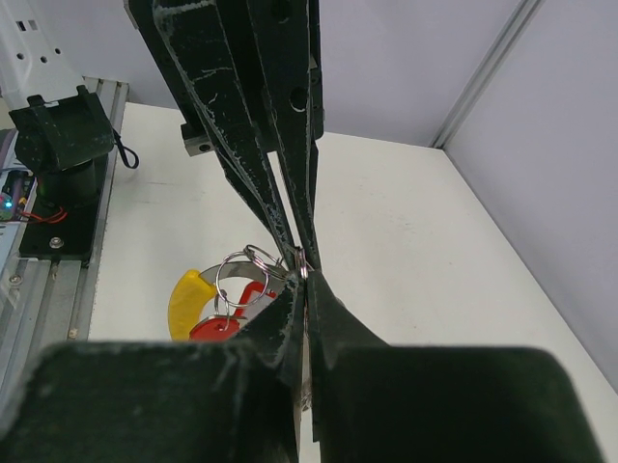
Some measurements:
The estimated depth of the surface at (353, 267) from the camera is 21.9 in.
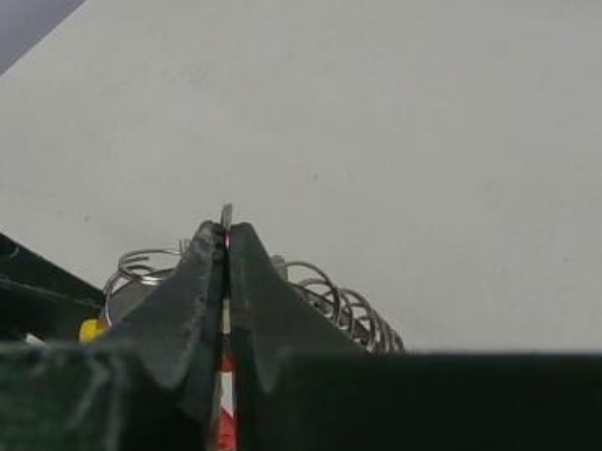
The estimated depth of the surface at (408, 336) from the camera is 17.0 in.
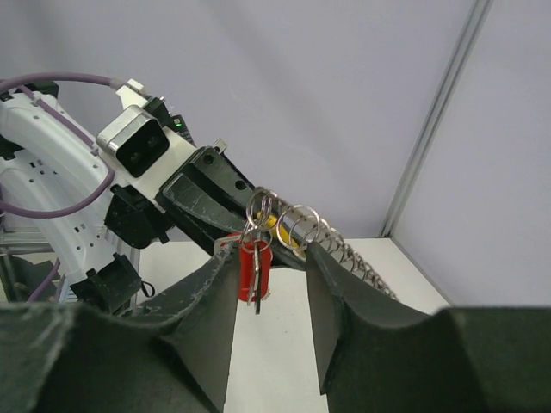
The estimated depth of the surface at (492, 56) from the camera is 28.8 in.
